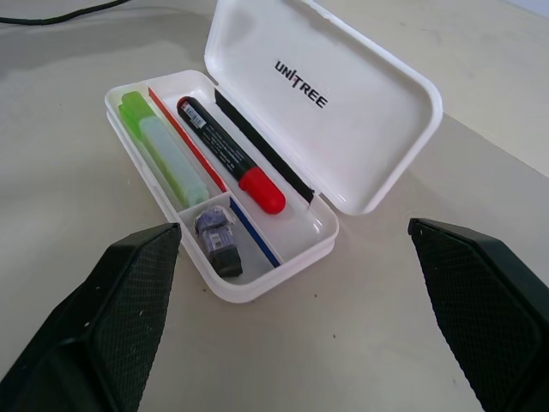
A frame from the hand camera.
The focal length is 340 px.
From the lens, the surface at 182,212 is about 200 mm away.
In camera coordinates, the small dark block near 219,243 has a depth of 189 mm.
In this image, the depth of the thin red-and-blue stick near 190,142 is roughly 241 mm.
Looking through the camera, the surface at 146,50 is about 336 mm away.
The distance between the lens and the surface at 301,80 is 223 mm.
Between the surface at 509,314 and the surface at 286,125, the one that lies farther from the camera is the surface at 286,125.
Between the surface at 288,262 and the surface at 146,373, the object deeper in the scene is the surface at 288,262.
